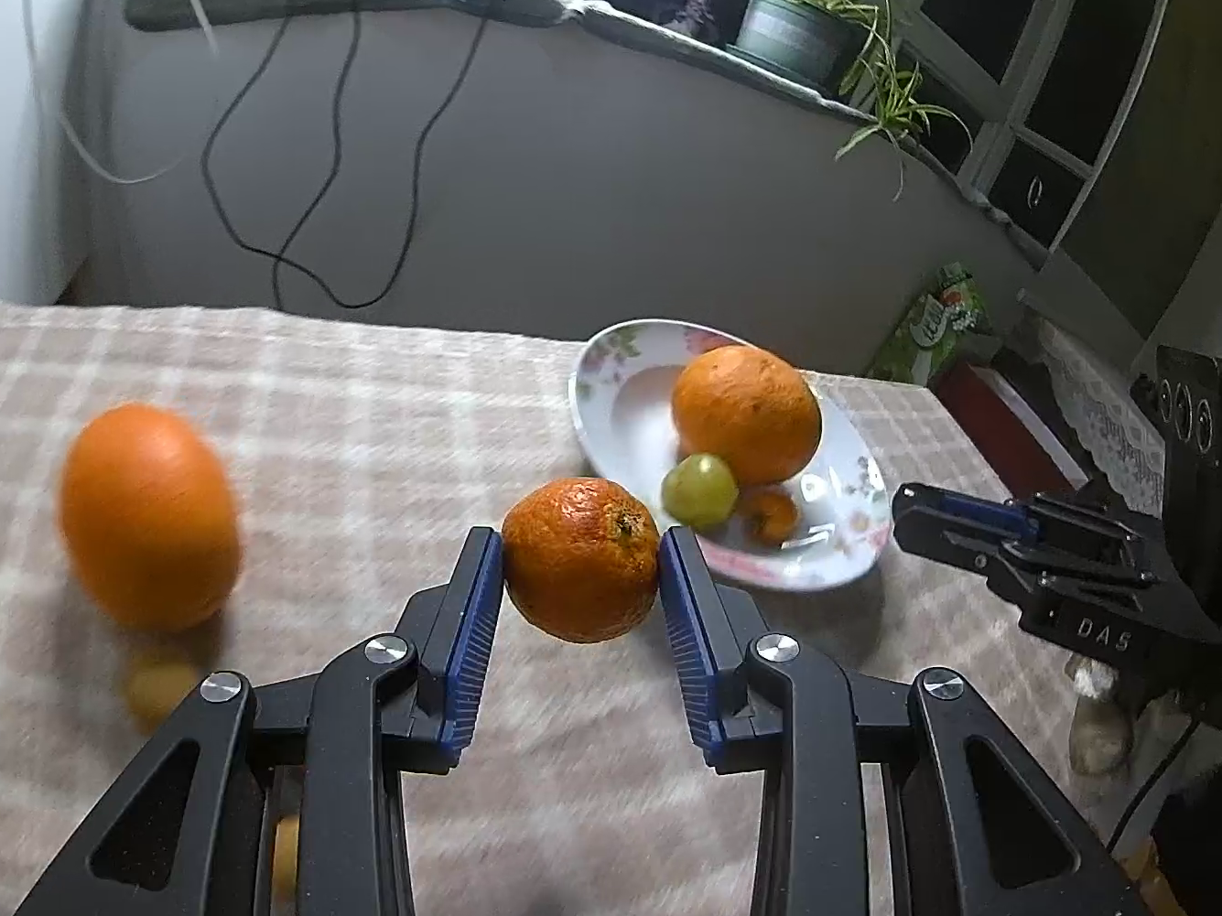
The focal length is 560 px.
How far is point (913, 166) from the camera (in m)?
0.657
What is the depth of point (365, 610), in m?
0.174
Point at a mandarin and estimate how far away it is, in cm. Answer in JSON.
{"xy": [581, 561], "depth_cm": 10.8}
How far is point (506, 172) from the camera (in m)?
0.531
